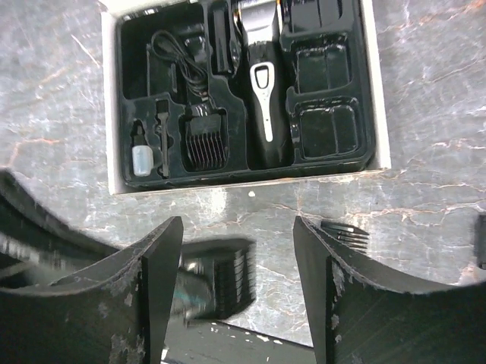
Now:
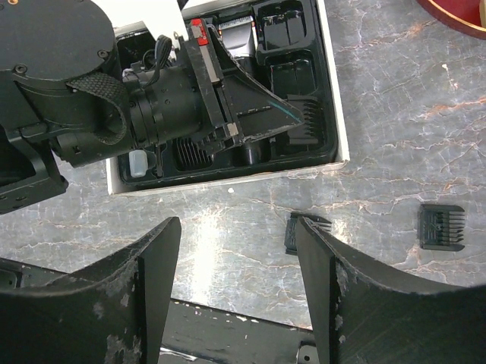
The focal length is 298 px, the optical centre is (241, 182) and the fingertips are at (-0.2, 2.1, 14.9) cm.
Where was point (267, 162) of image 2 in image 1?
[289, 166]
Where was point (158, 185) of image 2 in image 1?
[164, 186]
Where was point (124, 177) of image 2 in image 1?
[127, 175]
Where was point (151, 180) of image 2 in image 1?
[156, 180]
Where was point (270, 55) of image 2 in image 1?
[297, 40]
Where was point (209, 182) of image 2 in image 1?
[224, 184]
